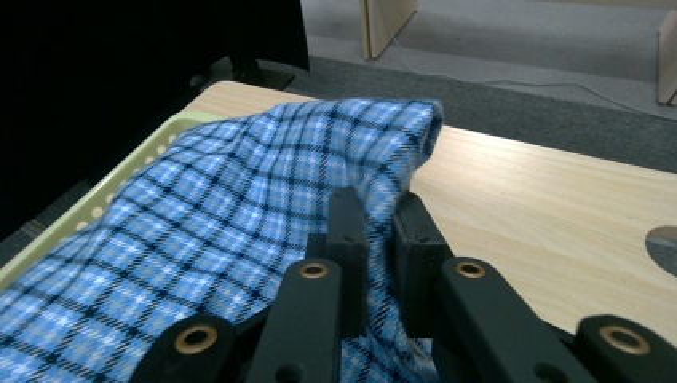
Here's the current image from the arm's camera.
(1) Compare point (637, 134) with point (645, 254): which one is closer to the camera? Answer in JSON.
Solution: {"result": "point (645, 254)"}
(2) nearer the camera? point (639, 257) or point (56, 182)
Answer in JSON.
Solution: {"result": "point (639, 257)"}
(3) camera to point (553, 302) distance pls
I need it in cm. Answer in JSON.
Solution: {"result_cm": 25}
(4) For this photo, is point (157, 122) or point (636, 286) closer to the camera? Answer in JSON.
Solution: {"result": "point (636, 286)"}
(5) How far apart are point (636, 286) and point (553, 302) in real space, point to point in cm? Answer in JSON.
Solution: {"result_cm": 6}
